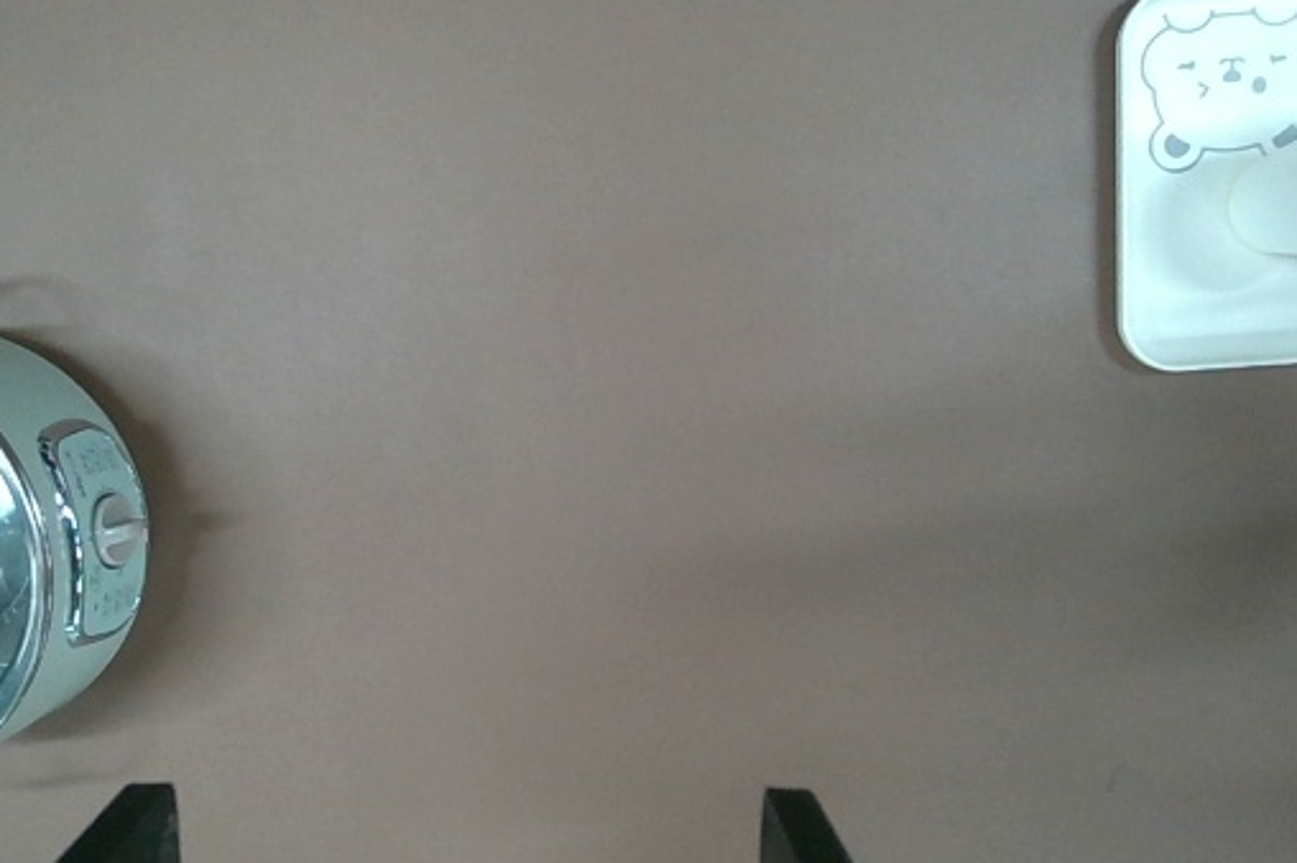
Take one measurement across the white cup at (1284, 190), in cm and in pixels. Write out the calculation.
Actual size ≈ 6.0 cm
Opposite edges: (1284, 149), (1284, 254)
Size in the image = 254 - 149 = 105 px
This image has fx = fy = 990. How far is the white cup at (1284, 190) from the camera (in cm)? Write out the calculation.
Depth = focal length · actual size / size in the image = 990 · 6.0 / 105 = 56.6 cm
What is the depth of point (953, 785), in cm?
62.3
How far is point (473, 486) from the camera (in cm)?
61.5
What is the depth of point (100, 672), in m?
0.638
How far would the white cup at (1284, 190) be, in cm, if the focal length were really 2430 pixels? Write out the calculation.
Depth = focal length · actual size / size in the image = 2430 · 6.0 / 105 = 138.9 cm
